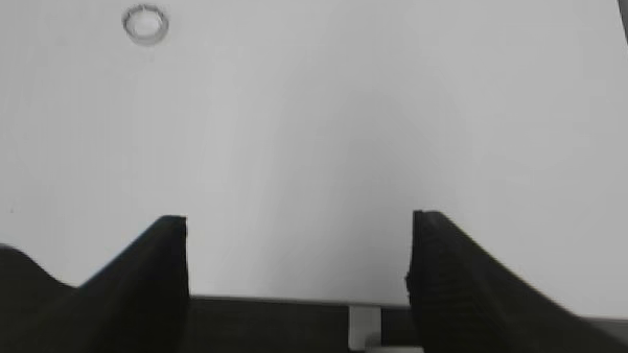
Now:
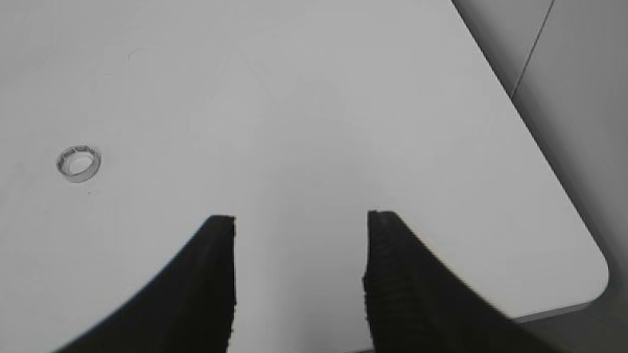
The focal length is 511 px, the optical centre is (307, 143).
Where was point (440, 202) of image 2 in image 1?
[520, 167]
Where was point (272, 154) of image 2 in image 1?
[350, 66]
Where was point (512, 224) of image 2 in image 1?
[592, 211]
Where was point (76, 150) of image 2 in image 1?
[144, 8]
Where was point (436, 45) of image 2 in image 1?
out of view
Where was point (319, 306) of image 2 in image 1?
[363, 242]
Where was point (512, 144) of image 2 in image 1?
[620, 122]
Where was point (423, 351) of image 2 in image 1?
on the gripper
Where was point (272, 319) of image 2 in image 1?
[313, 242]
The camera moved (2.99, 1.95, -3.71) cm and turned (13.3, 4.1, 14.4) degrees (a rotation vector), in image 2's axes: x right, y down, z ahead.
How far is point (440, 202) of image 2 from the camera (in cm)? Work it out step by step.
Same point in image 1: (520, 167)
Lens distortion: small
Without the rotation = (520, 167) rotated by (-13.3, -4.1, -14.4) degrees = (497, 236)
Disparity in x = 497 - 440 = 57 px
Pixels from centre = 497 - 307 = 190 px
Depth = (focal length * move right - pixels from centre * move ahead) / disparity = (511 * 2.99 - 190 * (-3.71)) / 57 = (1527.89 - (-704.9)) / 57 = 2232.79 / 57 = 39.2 cm
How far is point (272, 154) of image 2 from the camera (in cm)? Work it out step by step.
Same point in image 1: (350, 66)
Lens distortion: small
Without the rotation = (350, 66) rotated by (-13.3, -4.1, -14.4) degrees = (308, 181)
Disparity in x = 308 - 272 = 36 px
Pixels from centre = 308 - 307 = 1 px
Depth = (focal length * move right - pixels from centre * move ahead) / disparity = (511 * 2.99 - 1 * (-3.71)) / 36 = (1527.89 - (-3.71)) / 36 = 1531.6 / 36 = 42.5 cm
